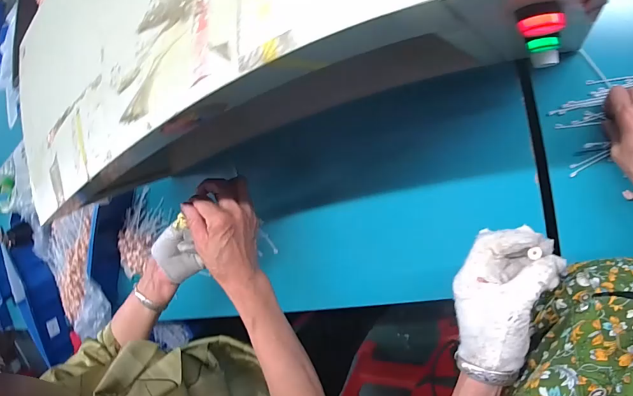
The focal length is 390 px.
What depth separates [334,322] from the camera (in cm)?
84.1

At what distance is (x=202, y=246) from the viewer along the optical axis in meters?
0.461

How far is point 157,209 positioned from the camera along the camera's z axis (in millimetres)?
730

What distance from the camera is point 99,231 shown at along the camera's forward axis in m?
0.708

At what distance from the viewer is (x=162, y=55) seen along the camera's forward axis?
0.259 meters

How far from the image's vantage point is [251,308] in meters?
0.459

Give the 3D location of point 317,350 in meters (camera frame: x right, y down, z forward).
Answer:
(-0.010, 0.346, 0.867)

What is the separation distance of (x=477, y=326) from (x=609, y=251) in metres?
0.239

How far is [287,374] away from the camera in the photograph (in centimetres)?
44.3

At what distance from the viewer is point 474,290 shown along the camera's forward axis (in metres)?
0.278

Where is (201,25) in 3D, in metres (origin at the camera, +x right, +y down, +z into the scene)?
(-0.083, -0.114, 0.236)

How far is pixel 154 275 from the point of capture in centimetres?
54.4

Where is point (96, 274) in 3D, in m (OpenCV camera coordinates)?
(-0.497, 0.130, 0.756)
